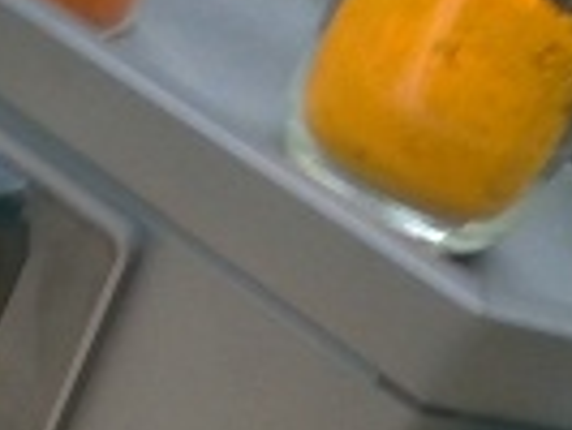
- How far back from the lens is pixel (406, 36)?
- The scene depth at pixel (406, 36) is 157 millimeters.
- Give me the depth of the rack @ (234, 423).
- The image puts the rack @ (234, 423) at a depth of 143 millimeters.
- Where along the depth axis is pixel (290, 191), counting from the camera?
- The range from the camera to pixel (290, 191) is 130 millimeters.
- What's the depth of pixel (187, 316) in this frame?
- Pixel (187, 316) is at a depth of 143 millimeters.
